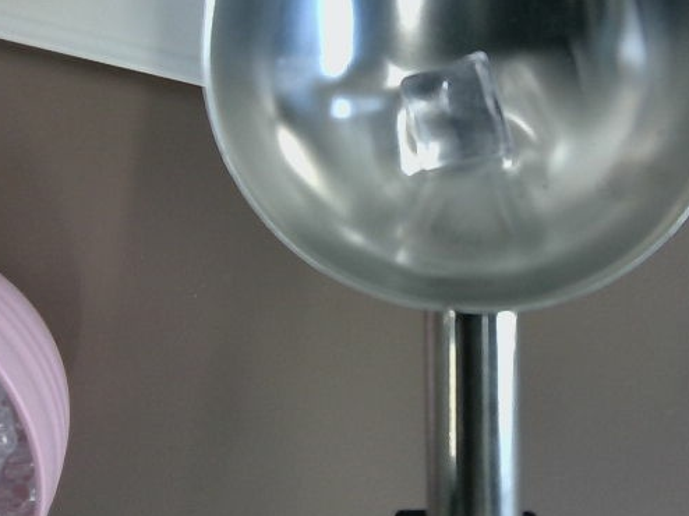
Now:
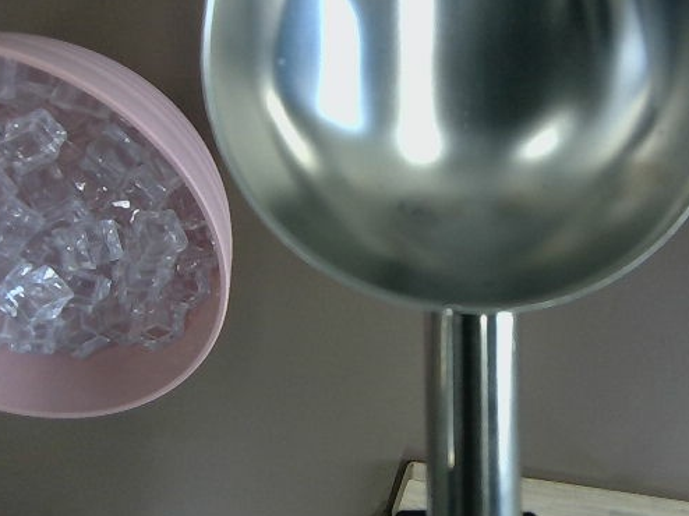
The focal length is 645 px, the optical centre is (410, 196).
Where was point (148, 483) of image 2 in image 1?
out of view
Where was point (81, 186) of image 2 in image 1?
out of view
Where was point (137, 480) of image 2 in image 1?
out of view
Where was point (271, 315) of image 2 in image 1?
out of view
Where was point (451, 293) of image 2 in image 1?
on the gripper
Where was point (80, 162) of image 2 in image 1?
out of view
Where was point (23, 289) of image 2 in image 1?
out of view
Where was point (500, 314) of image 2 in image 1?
on the gripper
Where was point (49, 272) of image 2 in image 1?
out of view
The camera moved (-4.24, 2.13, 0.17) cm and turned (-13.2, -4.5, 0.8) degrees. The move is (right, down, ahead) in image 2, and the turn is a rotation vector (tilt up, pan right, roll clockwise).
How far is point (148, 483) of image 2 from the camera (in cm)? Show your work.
Same point in image 1: out of view, so can't triangulate
Depth ≈ 50.5 cm
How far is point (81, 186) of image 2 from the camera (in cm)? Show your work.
Same point in image 1: out of view, so can't triangulate
Depth ≈ 32.3 cm
